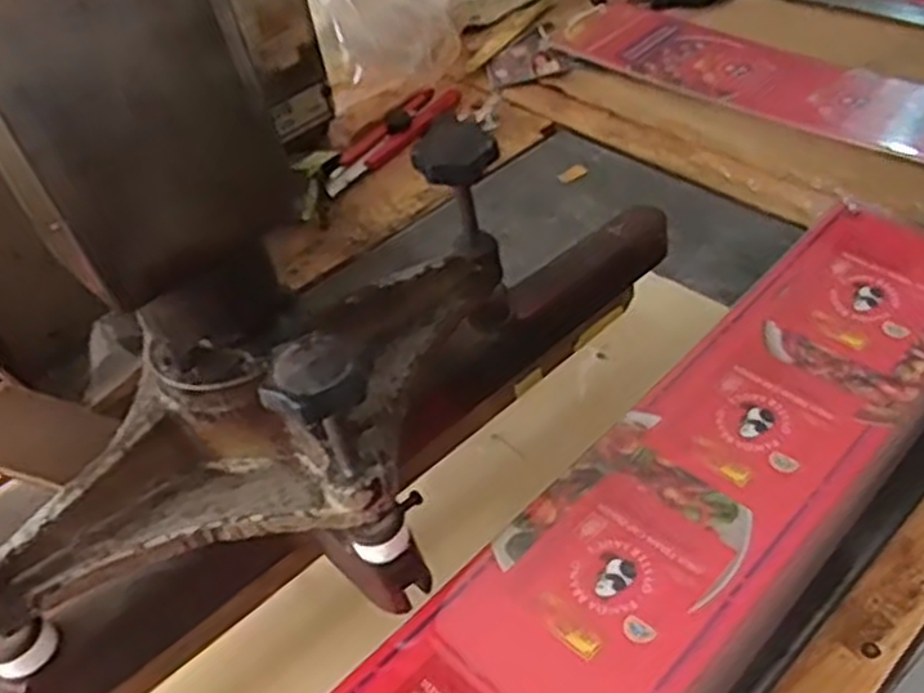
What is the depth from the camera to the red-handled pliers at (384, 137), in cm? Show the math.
Opposite edges: (324, 184), (457, 89)
True size across the view ≈ 13.4 cm
Size in the image = √((457 − 324)² + (184 − 89)²) = 163 px
Focal length ≈ 900 px
Depth = focal length × true size / size in the image = 900 × 13.4 / 163 = 74.0 cm
